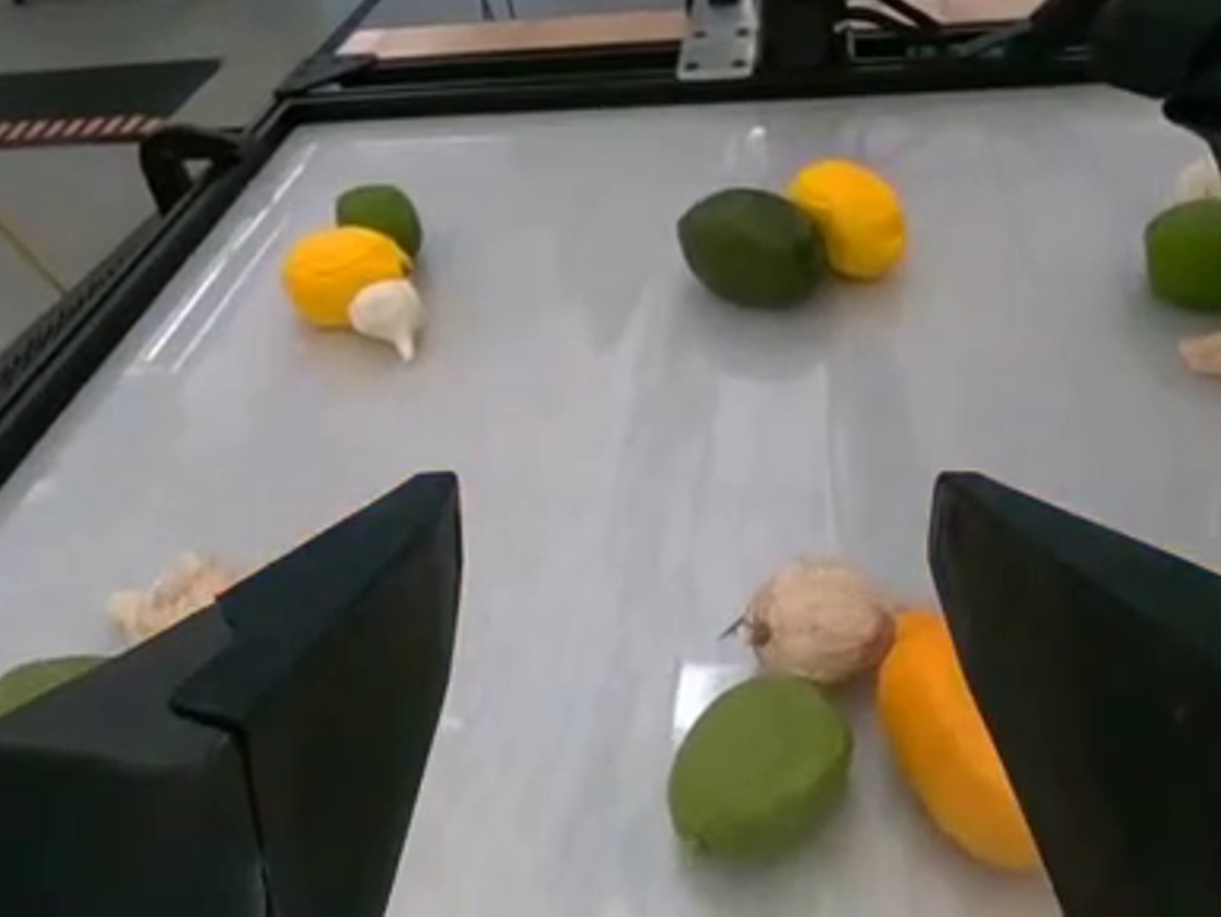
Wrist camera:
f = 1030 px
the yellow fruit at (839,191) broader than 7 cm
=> No.
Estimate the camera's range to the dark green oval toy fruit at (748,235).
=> 47.7 cm or so.
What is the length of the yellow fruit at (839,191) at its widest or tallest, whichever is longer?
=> 6.2 cm.
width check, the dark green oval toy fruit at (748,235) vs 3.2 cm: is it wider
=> Yes.
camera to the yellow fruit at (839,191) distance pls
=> 49.3 cm, roughly.
